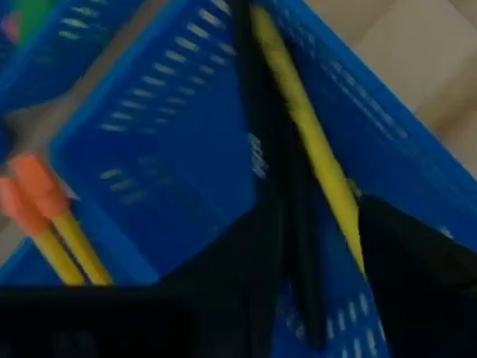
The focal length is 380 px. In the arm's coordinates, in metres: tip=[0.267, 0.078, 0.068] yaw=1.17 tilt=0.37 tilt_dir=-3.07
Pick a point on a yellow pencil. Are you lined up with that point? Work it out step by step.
Yellow pencil: at (330, 174)
Where the gripper would land: (337, 191)
Gap right in the picture ≈ -0.003 m
Gap up in the picture ≈ 0.006 m
Picture right, in the arm's axes = (cos(yaw), sin(yaw)) = (cos(1.17), sin(1.17)) = (0.390, 0.921)
Picture up, in the arm's axes = (-sin(yaw), cos(yaw)) = (-0.921, 0.390)
Move = gap right * picture right + gap up * picture up = -0.003 * (0.390, 0.921) + 0.006 * (-0.921, 0.390) = (-0.007, 0.000) m
Goal = tip + move = (0.267, 0.078) + (-0.007, 0.000) = (0.260, 0.078) m
Length of the move = sqrt((-0.007)^2 + 0.000^2) = 0.007 m
Lined up (within 0.02 m)? 0.007 < 0.02, so yes
